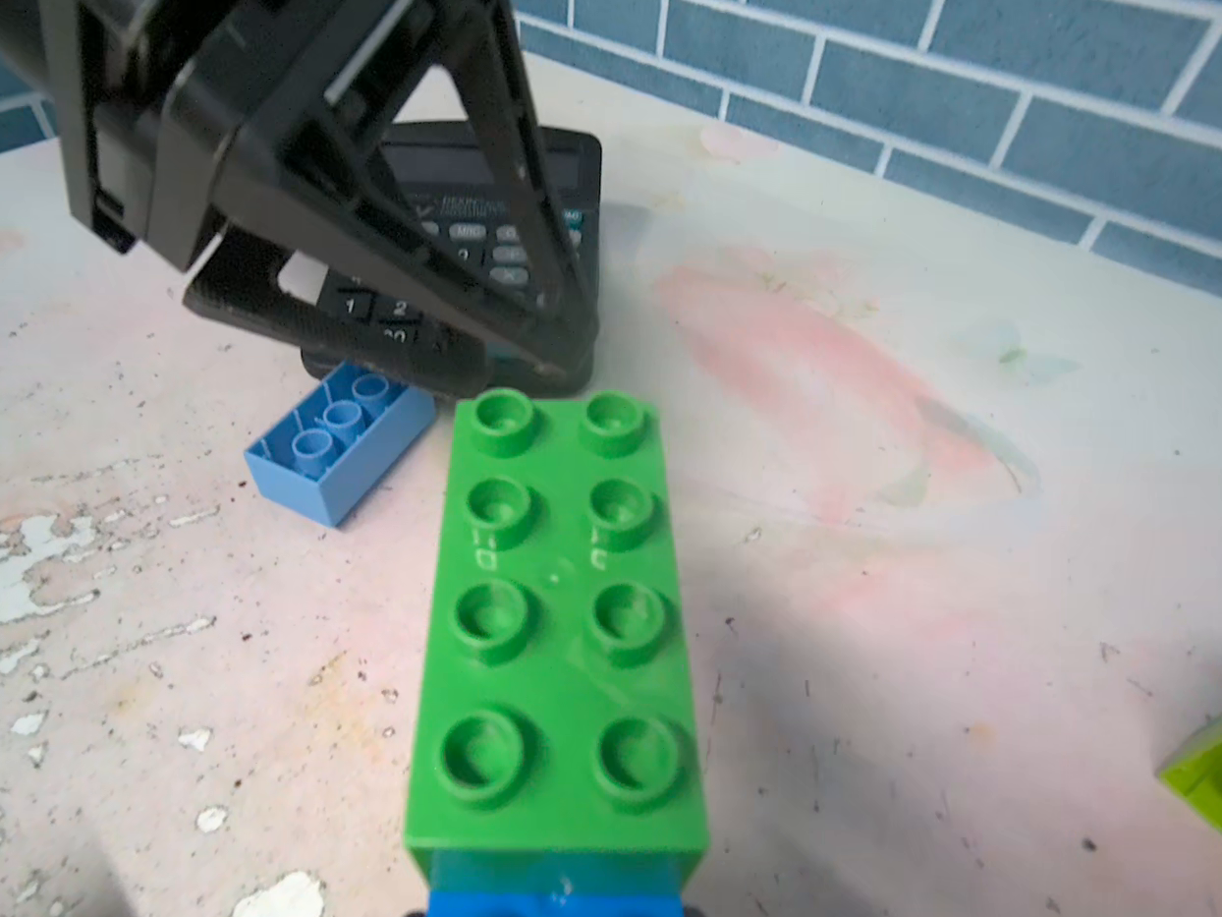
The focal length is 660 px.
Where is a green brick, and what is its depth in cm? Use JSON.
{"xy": [556, 781], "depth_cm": 7.2}
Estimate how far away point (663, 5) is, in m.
0.489
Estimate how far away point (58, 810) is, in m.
0.174
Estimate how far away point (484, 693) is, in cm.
7.8
